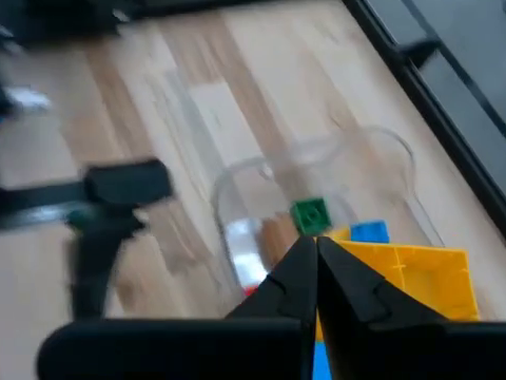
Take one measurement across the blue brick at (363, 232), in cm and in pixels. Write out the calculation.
Real size ≈ 3.2 cm
Endpoints: (350, 232), (387, 232)
Size in the image = 387 - 350 = 37 px
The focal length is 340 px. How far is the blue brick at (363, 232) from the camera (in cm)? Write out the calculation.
Distance = focal length · real size / size in the image = 340 · 3.2 / 37 = 29.4 cm
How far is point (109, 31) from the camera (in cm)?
37.4
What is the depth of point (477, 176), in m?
0.414
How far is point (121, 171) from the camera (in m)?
0.145
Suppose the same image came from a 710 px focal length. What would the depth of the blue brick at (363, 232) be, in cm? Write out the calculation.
Distance = focal length · real size / size in the image = 710 · 3.2 / 37 = 61.4 cm
